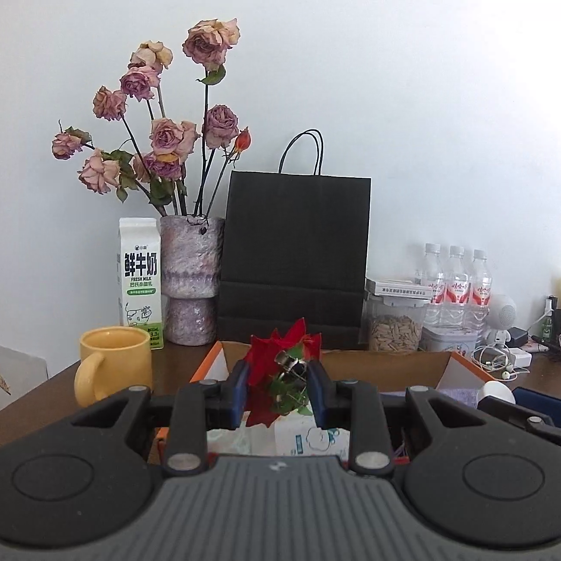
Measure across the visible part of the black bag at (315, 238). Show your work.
True size ≈ 24.9 cm
Edges: (224, 231), (366, 242)
Apparent size = √((366 − 224)² + (242 − 231)²) = 142 px
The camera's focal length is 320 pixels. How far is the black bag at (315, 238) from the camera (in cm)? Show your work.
Depth = focal length × true size ÷ apparent size = 320 × 24.9 ÷ 142 = 56.1 cm
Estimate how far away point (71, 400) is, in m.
0.329
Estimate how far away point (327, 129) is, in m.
0.624
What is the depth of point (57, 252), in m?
0.688
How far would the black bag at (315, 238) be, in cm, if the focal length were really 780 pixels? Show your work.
Depth = focal length × true size ÷ apparent size = 780 × 24.9 ÷ 142 = 136.8 cm
